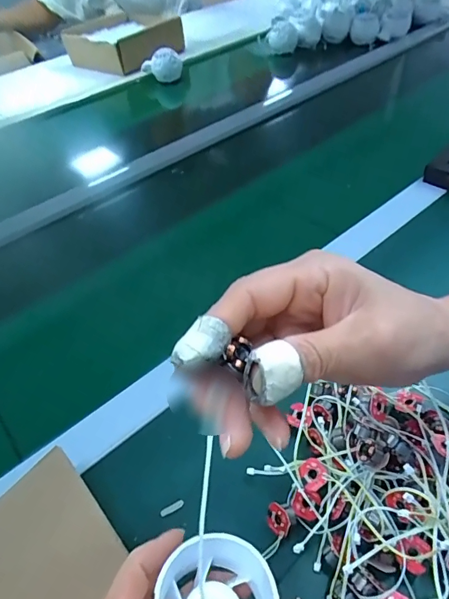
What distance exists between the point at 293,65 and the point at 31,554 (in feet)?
3.647

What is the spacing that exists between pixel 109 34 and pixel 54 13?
512mm

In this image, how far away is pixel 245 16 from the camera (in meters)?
1.166

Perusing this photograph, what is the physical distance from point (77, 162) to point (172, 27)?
452mm

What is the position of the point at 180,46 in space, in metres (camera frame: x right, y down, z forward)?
(-0.109, -0.627, 1.051)

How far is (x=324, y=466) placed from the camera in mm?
294

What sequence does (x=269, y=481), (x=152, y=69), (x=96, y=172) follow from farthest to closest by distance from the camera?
(x=96, y=172)
(x=152, y=69)
(x=269, y=481)

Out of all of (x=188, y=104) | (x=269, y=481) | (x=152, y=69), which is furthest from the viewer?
(x=188, y=104)

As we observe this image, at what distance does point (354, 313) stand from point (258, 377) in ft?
0.162

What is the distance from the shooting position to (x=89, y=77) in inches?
39.06

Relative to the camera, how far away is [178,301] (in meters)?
0.755

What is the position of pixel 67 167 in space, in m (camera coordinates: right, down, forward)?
(-0.455, -0.382, 1.230)

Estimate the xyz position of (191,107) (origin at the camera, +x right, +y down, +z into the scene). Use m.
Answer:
(-0.129, -0.755, 1.664)

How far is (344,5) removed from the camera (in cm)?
104.3

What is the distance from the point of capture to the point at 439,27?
1.008 m

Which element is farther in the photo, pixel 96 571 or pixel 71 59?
pixel 71 59

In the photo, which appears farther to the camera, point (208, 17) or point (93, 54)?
point (208, 17)

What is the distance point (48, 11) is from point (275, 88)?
0.867 meters

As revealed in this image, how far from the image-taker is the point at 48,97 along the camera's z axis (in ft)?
3.350

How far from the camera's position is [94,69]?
1.002m

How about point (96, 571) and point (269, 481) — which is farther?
point (269, 481)

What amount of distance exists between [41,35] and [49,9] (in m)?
0.086

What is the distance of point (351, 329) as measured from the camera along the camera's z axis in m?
0.167
